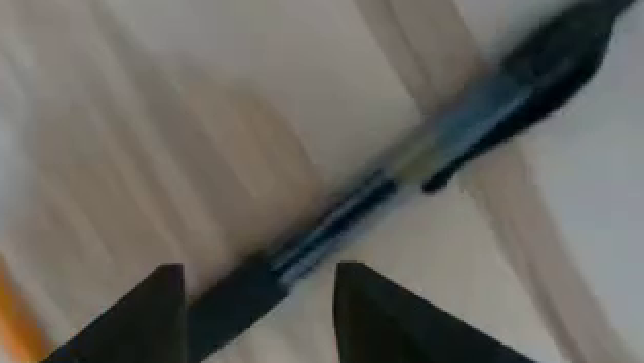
- Find the distance between the black pen seen at (427,173) and the camera. No need to be exact.
- Around 5 inches
- From the camera, how far is the point at (515,202)? No need to be exact.
- Around 6 inches
- If I'm looking through this camera, how far away is the point at (538,230)? No need to be exact.
- Around 6 inches
- Using depth, how far is the black pen seen at (427,173) from the point at (612,11)? No need to be exact.
- Around 2 inches
- What's the distance from my viewpoint to the point at (480,304)? No need to be exact.
- Around 6 inches
